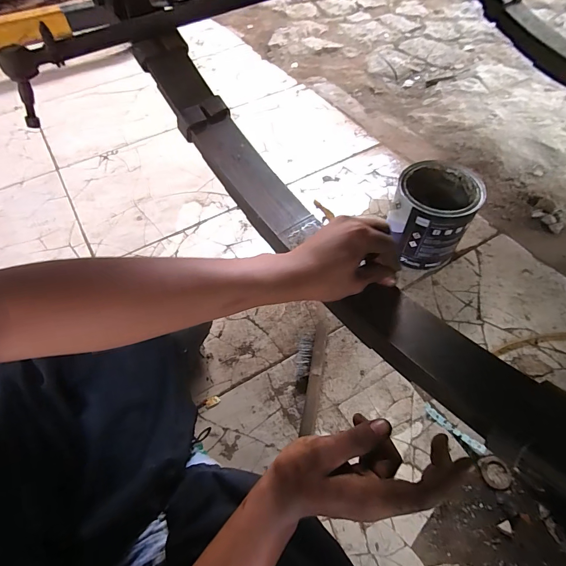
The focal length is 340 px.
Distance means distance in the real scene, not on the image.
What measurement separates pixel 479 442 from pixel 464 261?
349 millimetres

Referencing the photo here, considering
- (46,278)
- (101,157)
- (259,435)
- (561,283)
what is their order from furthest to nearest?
(101,157), (561,283), (259,435), (46,278)

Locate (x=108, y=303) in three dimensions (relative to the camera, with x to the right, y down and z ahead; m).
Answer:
(-0.153, 0.019, 0.298)

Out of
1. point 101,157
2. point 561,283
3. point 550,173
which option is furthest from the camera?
point 101,157

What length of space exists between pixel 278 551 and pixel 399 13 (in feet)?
5.437

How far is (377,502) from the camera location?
257 mm

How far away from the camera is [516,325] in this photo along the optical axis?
2.012 feet

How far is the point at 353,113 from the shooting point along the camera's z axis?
1.010 metres

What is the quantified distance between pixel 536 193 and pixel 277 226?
67.0cm

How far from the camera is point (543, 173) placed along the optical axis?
32.48 inches

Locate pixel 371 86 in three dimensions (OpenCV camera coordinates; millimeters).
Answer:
(267, -596, 1098)

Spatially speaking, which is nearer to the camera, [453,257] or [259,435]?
[259,435]

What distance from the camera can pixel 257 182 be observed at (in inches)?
18.73

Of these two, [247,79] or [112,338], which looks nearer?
[112,338]

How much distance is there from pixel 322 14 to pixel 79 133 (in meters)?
0.998

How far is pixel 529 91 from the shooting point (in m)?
1.029

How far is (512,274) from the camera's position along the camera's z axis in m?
0.677

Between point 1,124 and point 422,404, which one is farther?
point 1,124

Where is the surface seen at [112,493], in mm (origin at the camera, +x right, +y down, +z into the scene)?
(-196, 242, 377)

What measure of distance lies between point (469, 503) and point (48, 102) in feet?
4.732

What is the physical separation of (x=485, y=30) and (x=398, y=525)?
1.482m

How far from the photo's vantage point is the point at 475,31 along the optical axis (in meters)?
1.228

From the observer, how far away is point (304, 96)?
3.528ft
